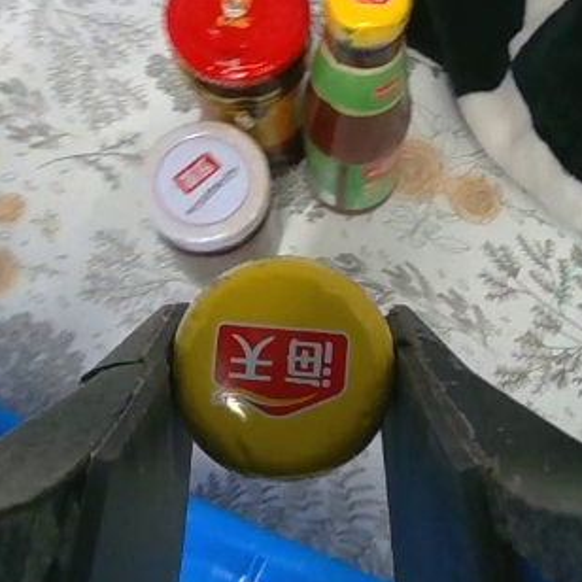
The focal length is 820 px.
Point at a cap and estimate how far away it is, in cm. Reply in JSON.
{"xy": [205, 159], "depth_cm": 38.4}
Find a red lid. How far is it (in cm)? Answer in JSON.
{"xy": [237, 17], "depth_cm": 36.2}
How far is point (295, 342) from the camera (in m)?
0.12
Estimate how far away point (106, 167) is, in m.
0.49
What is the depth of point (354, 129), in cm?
36.5
